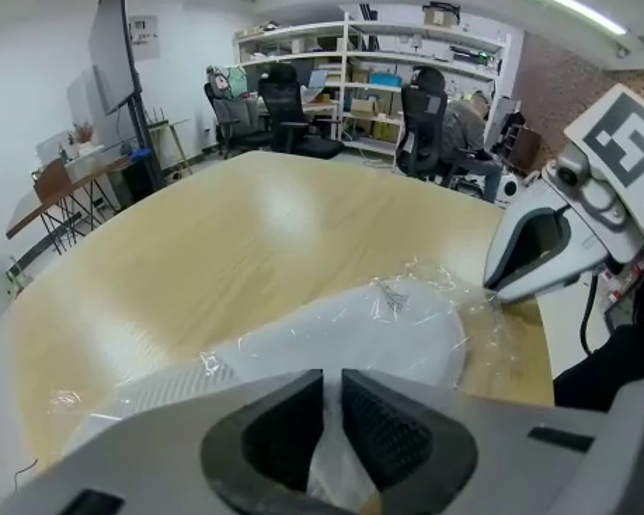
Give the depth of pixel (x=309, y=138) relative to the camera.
Approx. 1.93 meters.
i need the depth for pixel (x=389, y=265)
Approx. 0.20 meters.
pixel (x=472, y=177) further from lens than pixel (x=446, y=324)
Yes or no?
Yes.
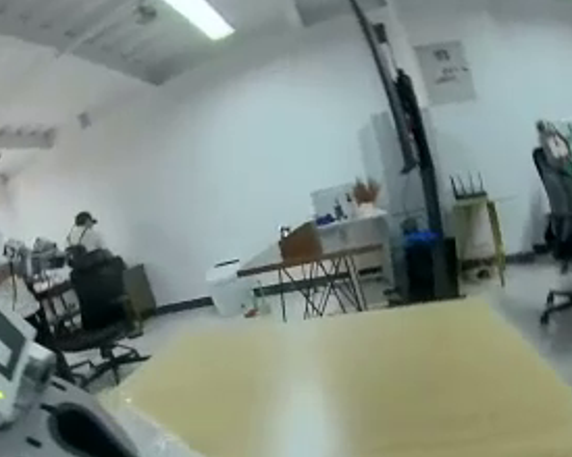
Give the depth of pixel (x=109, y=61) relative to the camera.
Approx. 2.84 meters.
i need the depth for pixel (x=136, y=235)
Approx. 3.81 meters.
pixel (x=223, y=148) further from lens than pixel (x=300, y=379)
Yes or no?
Yes.
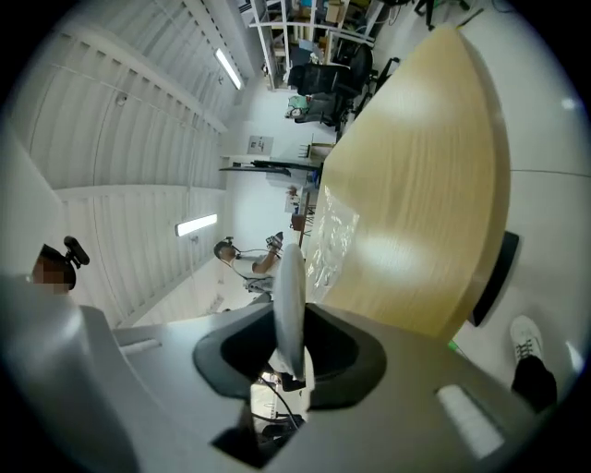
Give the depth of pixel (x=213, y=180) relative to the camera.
Approx. 3.02 meters.
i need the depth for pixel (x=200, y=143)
Approx. 2.21 meters.
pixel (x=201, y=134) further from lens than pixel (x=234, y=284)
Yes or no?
No.
